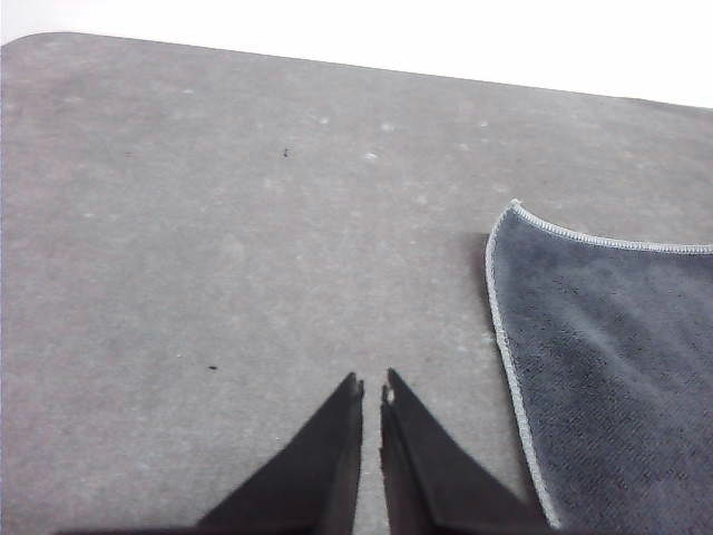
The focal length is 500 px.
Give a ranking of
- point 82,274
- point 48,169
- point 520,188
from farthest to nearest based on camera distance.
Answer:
point 520,188 > point 48,169 > point 82,274

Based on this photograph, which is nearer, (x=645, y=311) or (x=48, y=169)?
(x=645, y=311)

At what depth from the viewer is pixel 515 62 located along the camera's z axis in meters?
0.703

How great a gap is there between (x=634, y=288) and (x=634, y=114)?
1.377 ft

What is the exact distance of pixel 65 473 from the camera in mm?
204

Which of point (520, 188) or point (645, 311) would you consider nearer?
point (645, 311)

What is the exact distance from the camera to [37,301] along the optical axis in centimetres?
27.7

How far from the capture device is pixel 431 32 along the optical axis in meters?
0.676

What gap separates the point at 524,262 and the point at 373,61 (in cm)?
44.8

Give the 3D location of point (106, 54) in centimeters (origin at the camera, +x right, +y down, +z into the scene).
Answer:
(-31.8, -25.5, 61.1)

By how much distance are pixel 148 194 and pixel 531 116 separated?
1.490 feet

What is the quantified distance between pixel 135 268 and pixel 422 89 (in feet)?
1.514

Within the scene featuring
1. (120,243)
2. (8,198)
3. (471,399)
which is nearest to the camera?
(471,399)

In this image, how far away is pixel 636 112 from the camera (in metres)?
0.684

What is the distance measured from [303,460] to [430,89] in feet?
2.078

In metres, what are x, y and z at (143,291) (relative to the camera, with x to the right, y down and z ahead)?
(-0.131, 0.014, 0.293)

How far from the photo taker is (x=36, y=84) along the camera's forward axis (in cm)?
51.3

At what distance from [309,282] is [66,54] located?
0.493m

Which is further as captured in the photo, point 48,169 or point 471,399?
point 48,169

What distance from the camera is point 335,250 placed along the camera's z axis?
349mm

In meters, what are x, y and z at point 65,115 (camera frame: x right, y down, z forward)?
(-0.279, -0.138, 0.464)

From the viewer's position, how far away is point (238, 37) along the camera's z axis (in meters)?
0.673

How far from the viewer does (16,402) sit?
0.226 metres
